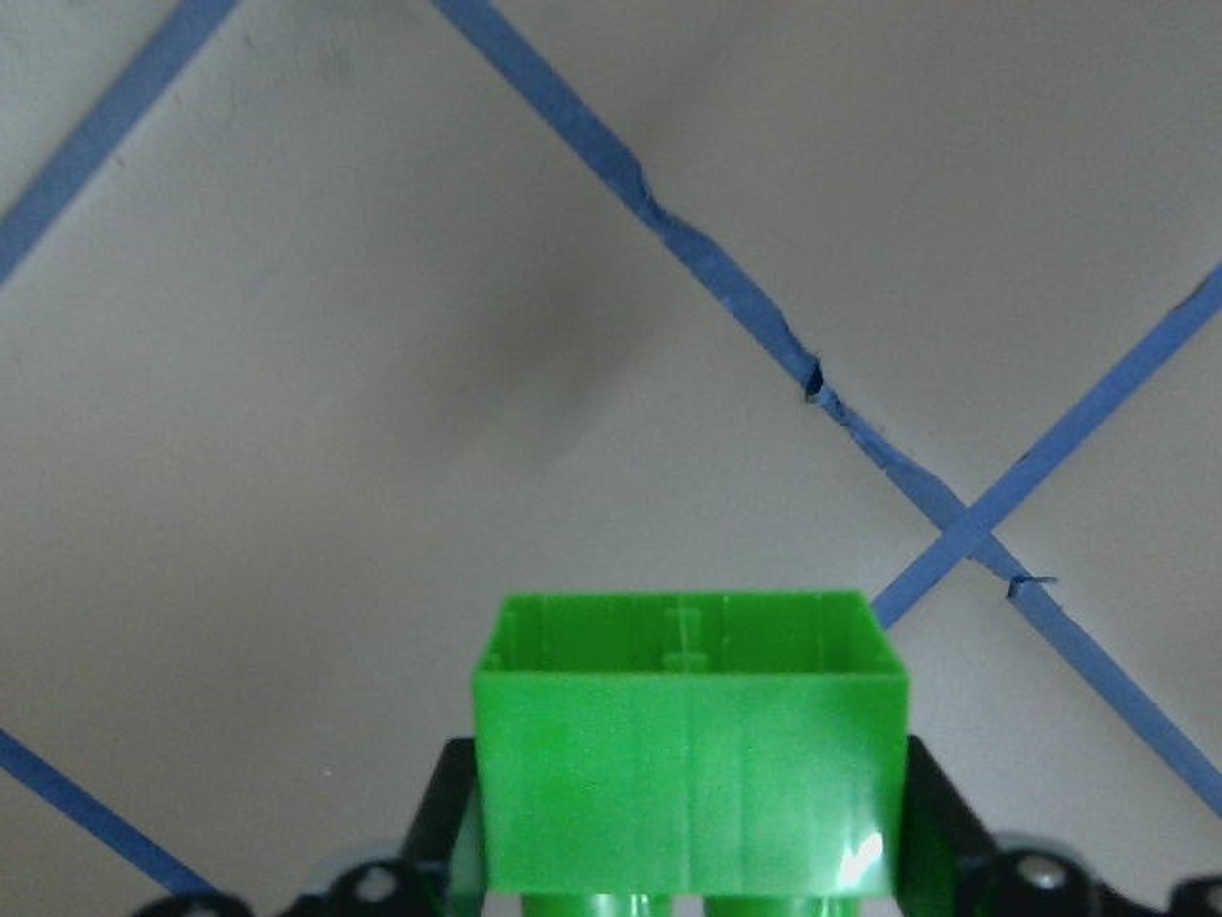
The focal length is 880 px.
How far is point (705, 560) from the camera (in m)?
0.251
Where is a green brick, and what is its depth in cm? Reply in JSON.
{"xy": [676, 744], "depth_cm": 12.8}
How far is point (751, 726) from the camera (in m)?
0.127
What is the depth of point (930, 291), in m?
0.238
